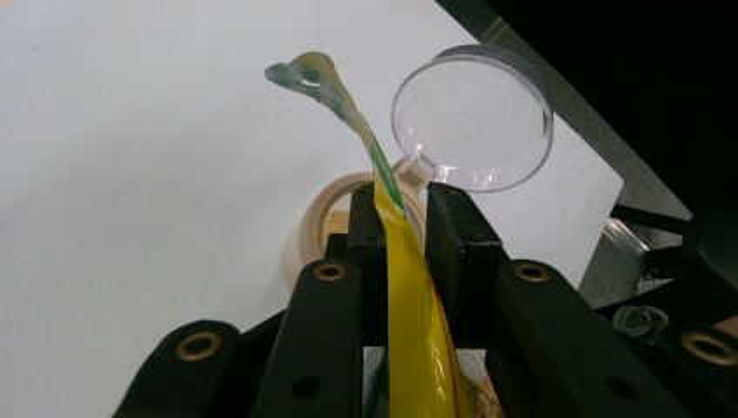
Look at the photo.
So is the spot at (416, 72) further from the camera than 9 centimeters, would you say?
Yes.

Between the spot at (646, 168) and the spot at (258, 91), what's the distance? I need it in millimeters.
About 1578 millimeters.

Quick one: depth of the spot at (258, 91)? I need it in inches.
About 12.3 inches.

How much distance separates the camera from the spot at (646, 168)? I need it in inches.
About 55.5 inches.

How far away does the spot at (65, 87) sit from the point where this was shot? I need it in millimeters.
About 263 millimeters.

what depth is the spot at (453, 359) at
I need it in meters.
About 0.075 meters.

